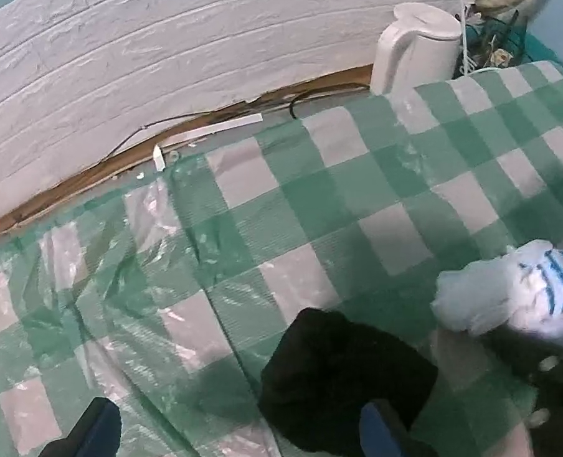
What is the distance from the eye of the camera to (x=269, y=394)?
139 millimetres

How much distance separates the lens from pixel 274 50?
66.5cm

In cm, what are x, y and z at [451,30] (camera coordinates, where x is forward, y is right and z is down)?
(52.3, 28.1, -33.4)

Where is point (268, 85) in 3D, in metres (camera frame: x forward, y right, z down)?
(0.728, -0.020, -0.287)

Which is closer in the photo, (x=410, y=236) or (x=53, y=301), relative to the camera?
(x=53, y=301)

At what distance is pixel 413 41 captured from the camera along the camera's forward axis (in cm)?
53.5

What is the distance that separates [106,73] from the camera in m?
0.550

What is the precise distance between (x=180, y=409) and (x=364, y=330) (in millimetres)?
90

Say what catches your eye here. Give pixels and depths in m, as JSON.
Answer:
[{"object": "white kettle", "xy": [418, 43], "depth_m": 0.534}, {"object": "black cloth", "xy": [340, 385], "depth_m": 0.138}]

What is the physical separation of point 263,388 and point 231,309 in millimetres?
48

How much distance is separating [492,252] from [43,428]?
0.855 ft

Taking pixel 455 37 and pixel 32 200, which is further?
pixel 32 200

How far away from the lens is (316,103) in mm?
775

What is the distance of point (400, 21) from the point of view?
528 millimetres

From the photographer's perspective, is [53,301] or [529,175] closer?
[53,301]

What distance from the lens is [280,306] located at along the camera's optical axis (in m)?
0.181

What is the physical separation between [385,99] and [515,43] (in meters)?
0.824

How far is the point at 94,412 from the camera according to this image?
8.6 centimetres
